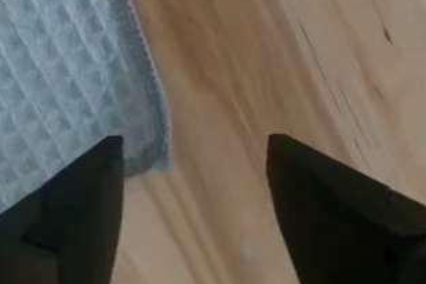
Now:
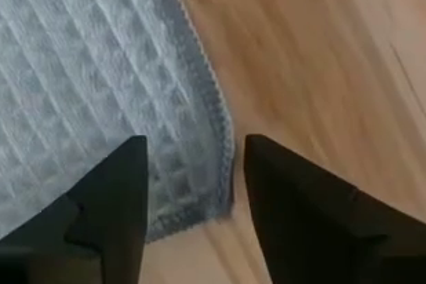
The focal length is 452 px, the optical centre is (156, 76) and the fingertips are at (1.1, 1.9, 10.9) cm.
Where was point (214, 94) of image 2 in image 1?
[147, 64]
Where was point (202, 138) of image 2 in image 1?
[137, 102]
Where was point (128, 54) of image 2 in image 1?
[77, 26]
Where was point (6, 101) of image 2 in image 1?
out of view
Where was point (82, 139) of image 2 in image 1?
[35, 99]
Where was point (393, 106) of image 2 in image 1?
[301, 75]
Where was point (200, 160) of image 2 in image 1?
[137, 121]
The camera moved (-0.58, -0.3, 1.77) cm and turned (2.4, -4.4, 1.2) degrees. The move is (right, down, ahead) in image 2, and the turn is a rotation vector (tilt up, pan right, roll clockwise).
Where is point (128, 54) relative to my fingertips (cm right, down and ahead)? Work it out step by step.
Same point in image 1: (77, 26)
Lens distortion: small
Without the rotation = (77, 26) rotated by (-2.4, 4.4, -1.2) degrees = (112, 47)
Parallax in x = 112 - 128 = -16 px
Pixels from centre = 112 - 156 = -44 px
Depth = (focal length × move right - pixels from centre × move ahead) / parallax = (452 × (-0.58) - (-44) × 1.77) / (-16) = (-262.16 - (-77.88)) / (-16) = -184.28 / (-16) = 11.5 cm
Right of the camera = (x - centre x) × depth / focal length = (128 - 156) × 11.5 / 452 = -0.7 cm
Down from the camera = (y - centre y) × depth / focal length = (54 - 76) × 11.5 / 452 = -0.6 cm
Offset = (right, down, depth) - fingertips = (-0.7, -0.6, 11.5) - (1.1, 1.9, 10.9) = (-1.8, -2.5, 0.6) cm
Between the fingers? no
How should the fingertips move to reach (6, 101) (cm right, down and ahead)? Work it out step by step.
Same point in image 1: out of view, so can't triangulate
Estimated depth ≈ 11.4 cm
Right of the camera = (x - centre x) × depth / focal length = (6 - 156) × 11.4 / 452 = -3.8 cm
Down from the camera = (y - centre y) × depth / focal length = (101 - 76) × 11.4 / 452 = 0.6 cm
Offset = (right, down, depth) - fingertips = (-3.8, 0.6, 11.4) - (1.1, 1.9, 10.9) = (-4.9, -1.3, 0.5) cm
Between the fingers? maybe
